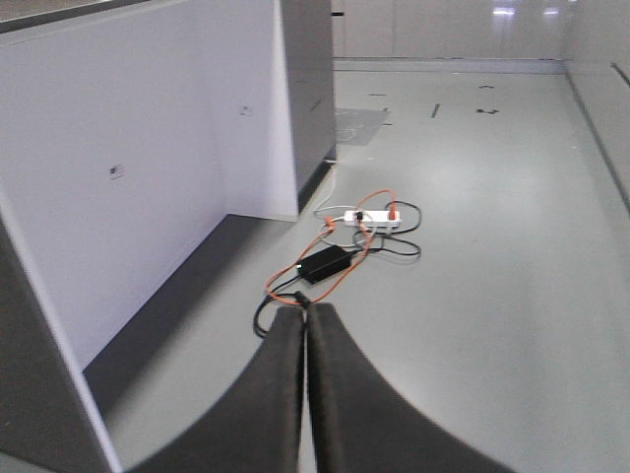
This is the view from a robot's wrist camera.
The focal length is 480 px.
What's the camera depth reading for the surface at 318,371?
~0.09 m
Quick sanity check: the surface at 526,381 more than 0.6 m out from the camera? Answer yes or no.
yes
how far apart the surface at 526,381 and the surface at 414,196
~1.01 m
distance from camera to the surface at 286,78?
~1.71 m
